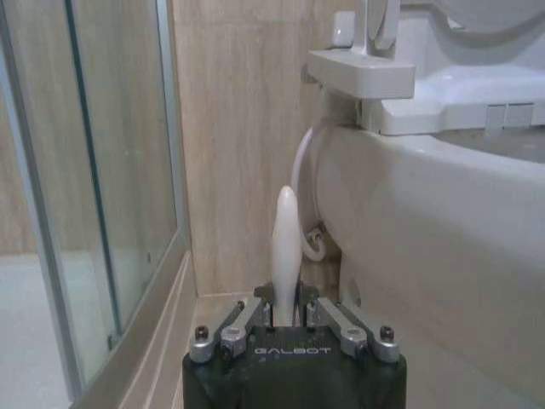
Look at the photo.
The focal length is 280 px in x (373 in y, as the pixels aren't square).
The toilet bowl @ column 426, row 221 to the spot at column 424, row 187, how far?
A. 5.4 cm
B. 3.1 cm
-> B
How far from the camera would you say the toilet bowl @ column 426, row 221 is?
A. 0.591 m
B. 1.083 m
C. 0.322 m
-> C
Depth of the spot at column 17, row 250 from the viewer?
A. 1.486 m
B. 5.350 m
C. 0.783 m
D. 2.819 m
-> C
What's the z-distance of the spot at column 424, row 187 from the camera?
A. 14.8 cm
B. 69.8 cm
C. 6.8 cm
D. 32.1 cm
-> D
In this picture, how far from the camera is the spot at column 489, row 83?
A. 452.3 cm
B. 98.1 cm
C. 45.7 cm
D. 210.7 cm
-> C
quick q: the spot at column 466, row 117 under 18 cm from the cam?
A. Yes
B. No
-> B
